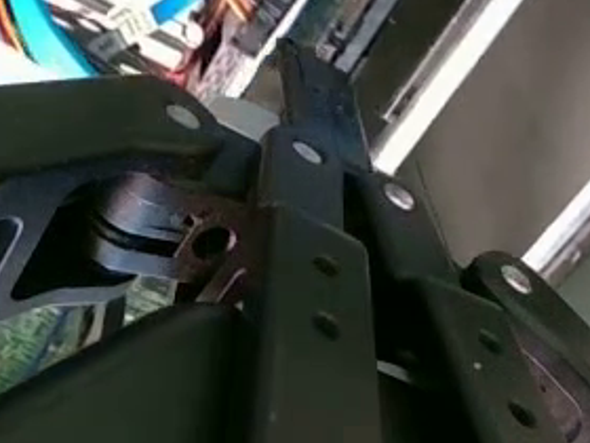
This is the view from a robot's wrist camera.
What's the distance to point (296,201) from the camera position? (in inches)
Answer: ~4.4 inches
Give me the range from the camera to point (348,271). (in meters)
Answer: ~0.096 meters
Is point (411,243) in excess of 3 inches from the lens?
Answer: yes
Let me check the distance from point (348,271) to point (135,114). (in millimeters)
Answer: ~35 millimeters
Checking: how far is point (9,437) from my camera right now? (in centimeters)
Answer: ~6.5 centimeters
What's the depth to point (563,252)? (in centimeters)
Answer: ~20.2 centimeters
